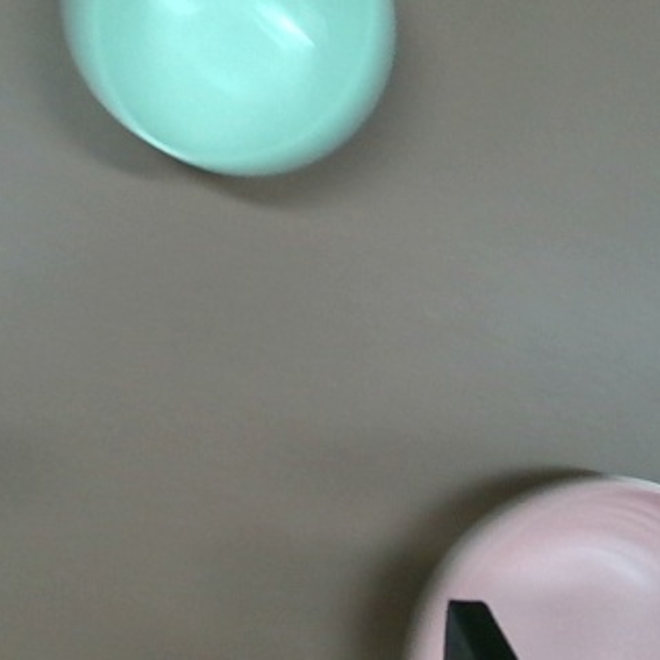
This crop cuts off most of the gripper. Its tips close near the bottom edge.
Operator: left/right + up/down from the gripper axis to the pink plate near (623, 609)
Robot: 19.6 centimeters to the right, then 9.7 centimeters down
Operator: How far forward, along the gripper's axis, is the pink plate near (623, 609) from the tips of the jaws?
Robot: approx. 23.5 centimeters
